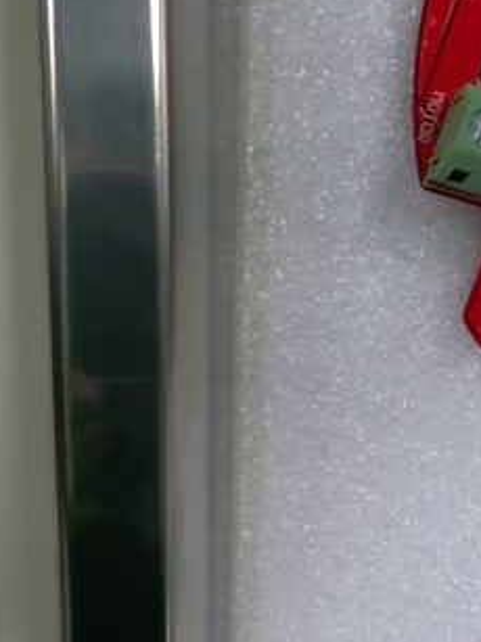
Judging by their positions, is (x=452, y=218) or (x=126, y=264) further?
(x=452, y=218)

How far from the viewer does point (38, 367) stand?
0.111 metres

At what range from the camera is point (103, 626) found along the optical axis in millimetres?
84

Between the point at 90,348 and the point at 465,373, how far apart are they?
5.3 cm

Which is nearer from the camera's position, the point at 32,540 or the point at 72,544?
the point at 72,544

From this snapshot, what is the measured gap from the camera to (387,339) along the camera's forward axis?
0.359ft

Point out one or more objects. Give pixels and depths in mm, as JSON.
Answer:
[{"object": "metal tray", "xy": [111, 277], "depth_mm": 81}]

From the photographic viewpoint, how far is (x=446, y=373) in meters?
0.111

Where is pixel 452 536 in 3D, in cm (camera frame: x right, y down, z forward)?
(2.9, 2.9, 11.3)

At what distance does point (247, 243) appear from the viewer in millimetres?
108

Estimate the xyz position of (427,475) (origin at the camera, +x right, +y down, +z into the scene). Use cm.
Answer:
(2.5, 2.1, 11.2)

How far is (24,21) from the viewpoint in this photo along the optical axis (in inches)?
4.15

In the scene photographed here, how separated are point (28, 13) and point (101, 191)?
3.9cm

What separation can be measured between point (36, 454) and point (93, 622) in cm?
3.4

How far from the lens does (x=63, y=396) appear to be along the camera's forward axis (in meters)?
0.081

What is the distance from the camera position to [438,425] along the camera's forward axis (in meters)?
0.111

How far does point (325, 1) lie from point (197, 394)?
5.0 centimetres
